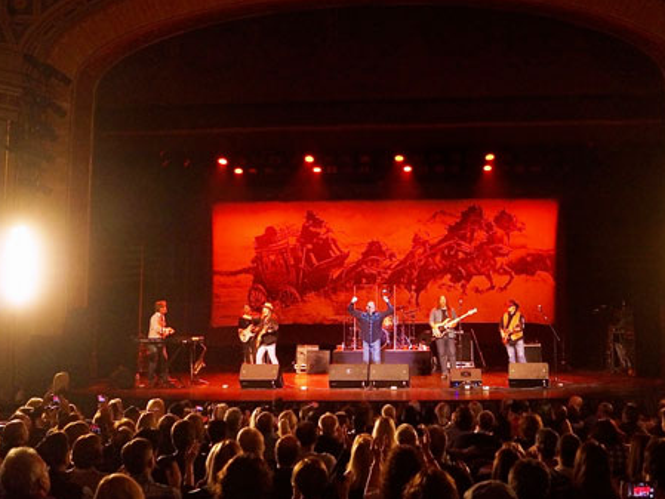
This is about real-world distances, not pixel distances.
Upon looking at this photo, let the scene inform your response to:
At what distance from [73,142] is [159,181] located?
383 cm

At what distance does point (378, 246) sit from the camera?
61.7ft

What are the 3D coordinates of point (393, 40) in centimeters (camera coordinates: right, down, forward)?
(126, -433, 1563)

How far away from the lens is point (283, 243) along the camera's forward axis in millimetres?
19001

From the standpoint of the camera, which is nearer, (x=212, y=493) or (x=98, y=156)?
(x=212, y=493)

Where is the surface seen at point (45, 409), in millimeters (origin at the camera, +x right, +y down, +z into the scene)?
(-2954, 1648, 7901)

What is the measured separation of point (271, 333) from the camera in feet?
50.8

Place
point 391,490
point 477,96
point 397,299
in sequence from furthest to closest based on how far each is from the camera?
point 397,299 → point 477,96 → point 391,490

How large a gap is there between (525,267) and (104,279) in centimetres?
989

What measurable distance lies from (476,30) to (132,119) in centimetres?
751

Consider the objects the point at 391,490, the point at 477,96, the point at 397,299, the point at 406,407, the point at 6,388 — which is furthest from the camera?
the point at 397,299

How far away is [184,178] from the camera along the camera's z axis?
741 inches

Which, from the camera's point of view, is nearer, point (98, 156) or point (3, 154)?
point (3, 154)

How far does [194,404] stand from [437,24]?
8986 millimetres

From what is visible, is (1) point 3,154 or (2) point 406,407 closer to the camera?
(2) point 406,407

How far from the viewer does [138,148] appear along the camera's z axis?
664 inches

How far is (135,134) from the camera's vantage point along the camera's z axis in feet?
53.9

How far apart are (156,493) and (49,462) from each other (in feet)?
2.76

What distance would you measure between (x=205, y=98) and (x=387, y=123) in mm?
3883

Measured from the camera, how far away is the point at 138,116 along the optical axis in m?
16.5

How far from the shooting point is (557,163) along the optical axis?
17326mm

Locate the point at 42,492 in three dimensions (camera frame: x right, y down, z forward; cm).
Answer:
(-141, 118, 373)

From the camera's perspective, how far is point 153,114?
16473 mm
